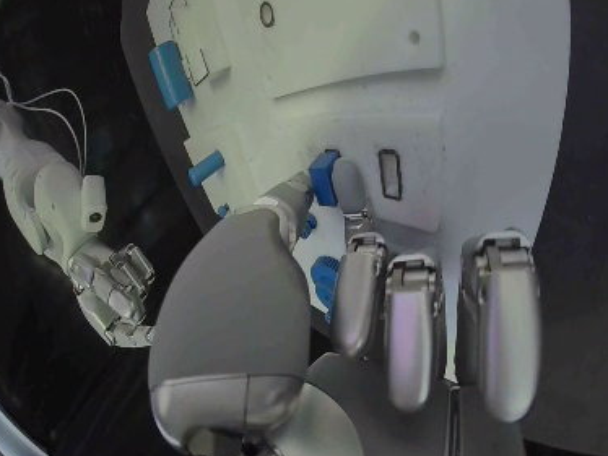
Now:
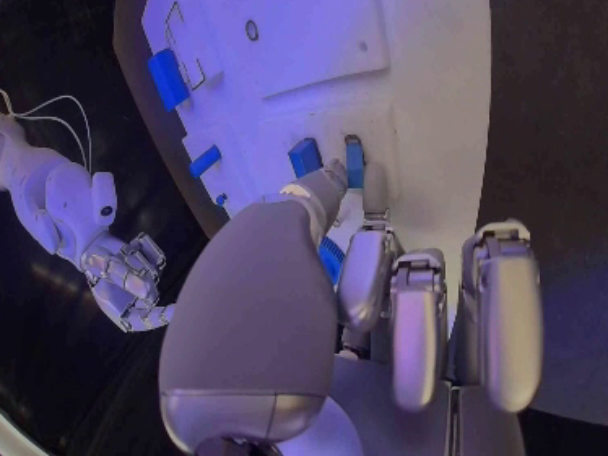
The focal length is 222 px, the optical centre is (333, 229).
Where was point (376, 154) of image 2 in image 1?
[417, 176]
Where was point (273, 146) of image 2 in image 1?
[286, 156]
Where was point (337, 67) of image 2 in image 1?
[376, 61]
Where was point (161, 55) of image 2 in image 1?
[164, 48]
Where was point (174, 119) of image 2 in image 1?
[176, 119]
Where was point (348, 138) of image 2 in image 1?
[383, 153]
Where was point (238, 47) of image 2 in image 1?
[249, 36]
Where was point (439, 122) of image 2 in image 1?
[500, 142]
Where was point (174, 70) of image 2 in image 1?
[177, 64]
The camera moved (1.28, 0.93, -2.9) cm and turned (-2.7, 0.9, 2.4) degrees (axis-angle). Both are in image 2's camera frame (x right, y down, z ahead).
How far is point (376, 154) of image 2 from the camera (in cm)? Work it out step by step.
Same point in image 1: (417, 176)
Lens distortion: too large to triangulate
Depth by eye ≈ 13.7 cm
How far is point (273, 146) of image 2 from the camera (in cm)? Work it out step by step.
Same point in image 1: (286, 156)
Lens distortion: too large to triangulate
Depth by eye ≈ 19.1 cm
